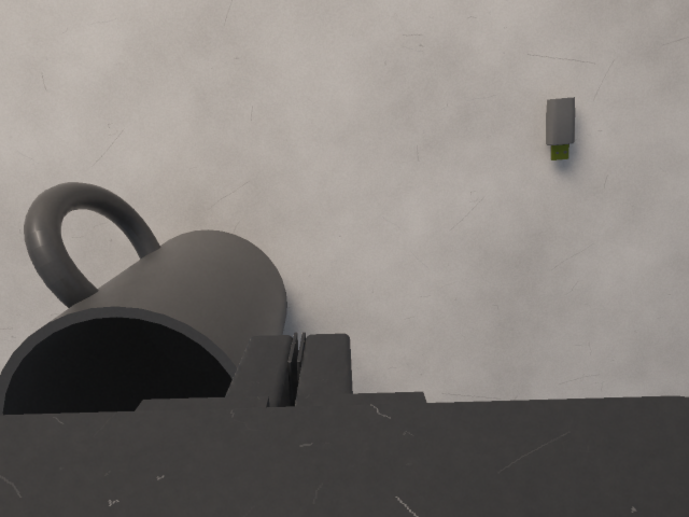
Estimate depth: point (632,16).
=> Roughly 23.0 centimeters
Find the depth of the plug @ (560,126).
=> Roughly 23.3 centimeters
Less than 38 centimeters from the camera: is that where the mug @ (164,288) is? Reply YES or NO.
=> YES
what depth is point (41,237) at
=> Roughly 15.1 centimeters
Is point (601,181) less than 20 centimeters away from where the picture was taken? Reply YES or NO.
=> NO
How far back from the lens is point (630,87)?
=> Roughly 23.7 centimeters
Can you tell if point (115,227) is more than 60 centimeters away from the camera? Reply YES or NO.
=> NO
Find the depth of point (69,408).
=> Roughly 17.9 centimeters
